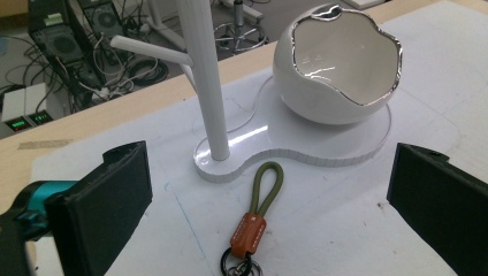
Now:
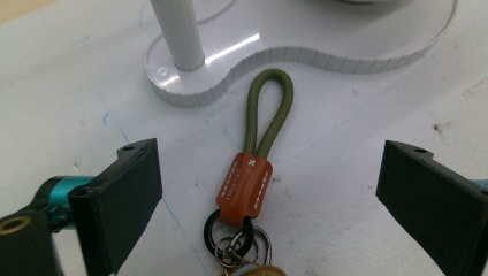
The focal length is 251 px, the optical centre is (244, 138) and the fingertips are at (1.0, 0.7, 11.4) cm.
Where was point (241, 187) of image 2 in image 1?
[246, 233]
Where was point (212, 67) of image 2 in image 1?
[233, 159]
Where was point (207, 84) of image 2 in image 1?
[230, 169]
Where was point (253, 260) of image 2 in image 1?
out of view
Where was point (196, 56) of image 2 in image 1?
[224, 152]
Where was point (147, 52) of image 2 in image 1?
[196, 148]
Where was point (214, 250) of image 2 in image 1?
[226, 274]
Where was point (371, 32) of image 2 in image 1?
[333, 142]
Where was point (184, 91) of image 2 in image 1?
[216, 172]
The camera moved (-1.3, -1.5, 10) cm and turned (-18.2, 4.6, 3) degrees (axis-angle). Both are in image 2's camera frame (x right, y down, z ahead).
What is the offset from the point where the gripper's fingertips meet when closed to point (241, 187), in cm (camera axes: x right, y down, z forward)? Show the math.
Same point in image 1: (246, 233)
Lens distortion: small
Without the rotation = (246, 233) rotated by (18.2, -4.6, -3) degrees = (229, 149)
Disparity in y = 149 - 187 = -38 px
Pixels from centre = 149 - 138 = 11 px
Depth = (focal length · move down - pixels from centre · move ahead) / disparity = (251 · (-1.5) - 11 · 10) / (-38) = (-376.5 - 110) / (-38) = -486.5 / (-38) = 12.8 cm
Right of the camera = (x - centre x) · depth / focal length = (241 - 244) · 12.8 / 251 = -0.2 cm
Down from the camera = (y - centre y) · depth / focal length = (187 - 138) · 12.8 / 251 = 2.5 cm
Offset = (right, down, depth) - fingertips = (-0.2, 2.5, 12.8) - (1.0, 0.7, 11.4) = (-1.2, 1.8, 1.4) cm
If I closed now, would that point be between the fingertips? no
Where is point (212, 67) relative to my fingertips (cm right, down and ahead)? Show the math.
Same point in image 1: (233, 159)
Lens distortion: small, but the parallax is too slight for a reliable depth
Depth ≈ 16.4 cm
Right of the camera = (x - centre x) · depth / focal length = (212 - 244) · 16.4 / 251 = -2.1 cm
Down from the camera = (y - centre y) · depth / focal length = (67 - 138) · 16.4 / 251 = -4.6 cm
Offset = (right, down, depth) - fingertips = (-2.1, -4.6, 16.4) - (1.0, 0.7, 11.4) = (-3.1, -5.3, 5.0) cm
If I closed now, would that point be between the fingertips? no
